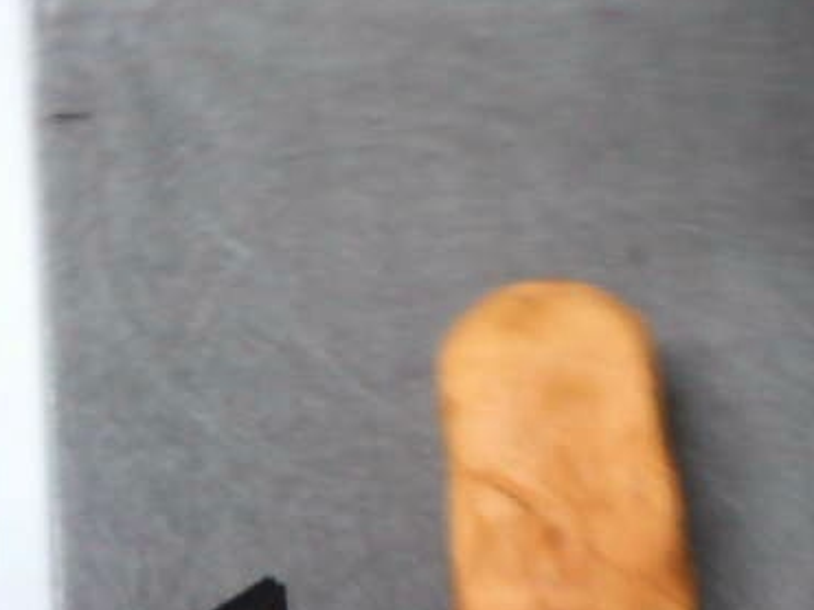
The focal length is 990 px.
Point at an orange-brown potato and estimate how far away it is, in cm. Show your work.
Pixel: (571, 562)
Edge pixels: (449, 515), (681, 497)
Size in the image = sqrt((681 - 449)^2 + (515 - 497)^2) = 233 px
Actual size ≈ 4.7 cm
Distance = focal length * actual size / size in the image = 990 * 4.7 / 233 = 20.0 cm
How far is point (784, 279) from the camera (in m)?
0.25
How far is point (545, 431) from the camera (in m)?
0.20
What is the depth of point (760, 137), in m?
0.26
